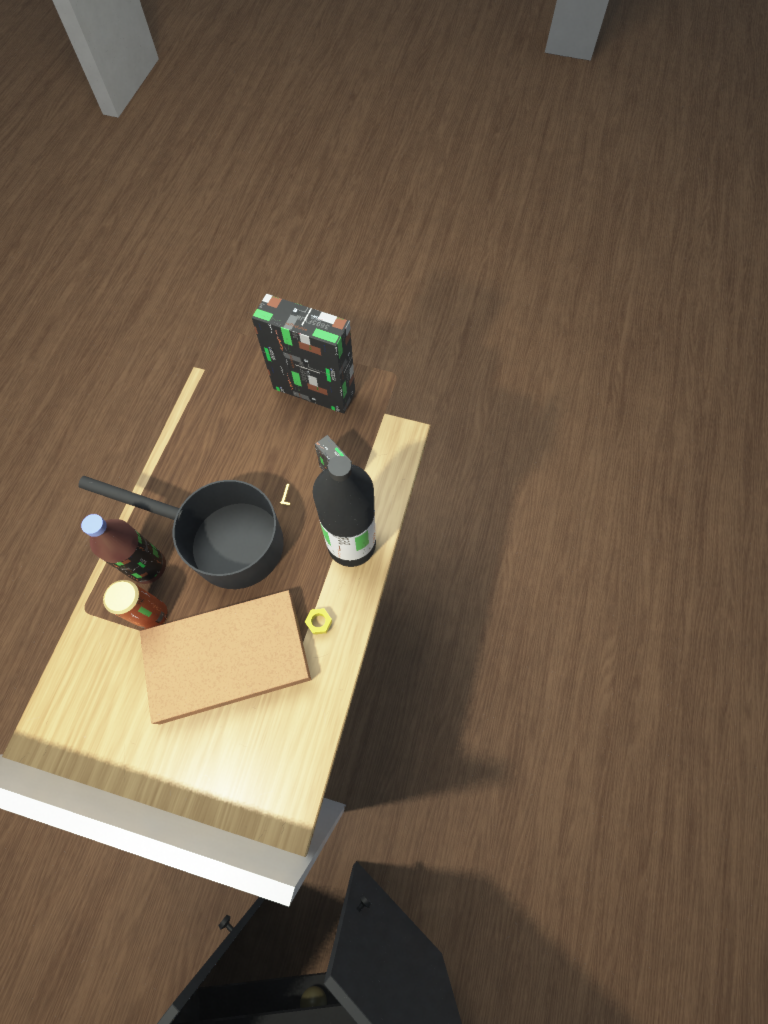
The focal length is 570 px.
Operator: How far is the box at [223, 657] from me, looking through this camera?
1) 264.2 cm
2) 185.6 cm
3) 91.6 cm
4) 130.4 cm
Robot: 3
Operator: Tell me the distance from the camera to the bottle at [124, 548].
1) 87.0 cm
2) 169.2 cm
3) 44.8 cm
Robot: 1
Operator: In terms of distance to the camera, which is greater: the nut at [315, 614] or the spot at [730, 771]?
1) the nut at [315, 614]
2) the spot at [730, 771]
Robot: 2
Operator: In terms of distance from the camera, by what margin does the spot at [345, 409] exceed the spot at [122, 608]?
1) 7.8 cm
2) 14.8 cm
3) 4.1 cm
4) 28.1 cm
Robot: 4
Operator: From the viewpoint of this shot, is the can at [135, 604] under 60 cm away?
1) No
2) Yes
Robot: 1
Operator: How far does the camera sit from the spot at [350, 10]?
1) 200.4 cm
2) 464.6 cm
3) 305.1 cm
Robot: 3
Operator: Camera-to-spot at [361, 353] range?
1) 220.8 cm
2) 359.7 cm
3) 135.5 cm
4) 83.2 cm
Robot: 1
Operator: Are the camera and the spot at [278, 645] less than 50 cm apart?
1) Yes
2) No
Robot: 2
